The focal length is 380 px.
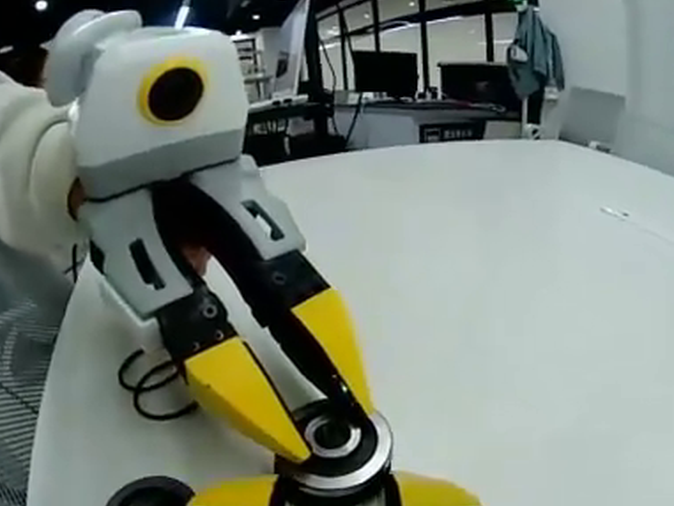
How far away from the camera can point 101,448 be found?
12.9cm

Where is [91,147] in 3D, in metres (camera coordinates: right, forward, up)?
(-0.089, 0.112, 0.042)

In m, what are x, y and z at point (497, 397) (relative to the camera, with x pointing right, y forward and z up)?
(0.074, 0.149, -0.063)

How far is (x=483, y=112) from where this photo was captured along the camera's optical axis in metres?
2.132

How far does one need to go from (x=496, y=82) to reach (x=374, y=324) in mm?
2699

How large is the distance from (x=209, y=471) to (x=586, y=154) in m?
0.999

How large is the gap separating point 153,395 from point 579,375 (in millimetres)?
218

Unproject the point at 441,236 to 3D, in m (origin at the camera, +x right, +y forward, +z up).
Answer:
(0.090, 0.316, 0.016)

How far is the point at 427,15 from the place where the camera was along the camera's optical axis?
364.2 cm

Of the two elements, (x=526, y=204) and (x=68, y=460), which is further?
(x=526, y=204)

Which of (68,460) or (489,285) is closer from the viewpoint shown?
(68,460)

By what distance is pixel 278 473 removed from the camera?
11.1cm

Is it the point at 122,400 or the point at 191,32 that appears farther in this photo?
the point at 122,400

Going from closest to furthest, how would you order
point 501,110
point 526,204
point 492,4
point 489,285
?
point 489,285 → point 526,204 → point 501,110 → point 492,4

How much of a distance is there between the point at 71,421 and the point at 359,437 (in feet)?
0.492

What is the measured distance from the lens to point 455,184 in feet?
1.544

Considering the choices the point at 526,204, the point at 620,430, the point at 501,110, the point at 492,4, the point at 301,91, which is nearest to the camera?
the point at 620,430

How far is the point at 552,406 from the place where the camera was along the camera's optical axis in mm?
139

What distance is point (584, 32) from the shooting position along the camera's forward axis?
169.4 cm

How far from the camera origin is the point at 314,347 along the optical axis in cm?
13.1

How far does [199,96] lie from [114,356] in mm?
161

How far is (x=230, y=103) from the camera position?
0.140 m

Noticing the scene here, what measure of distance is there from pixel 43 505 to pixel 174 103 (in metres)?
0.178
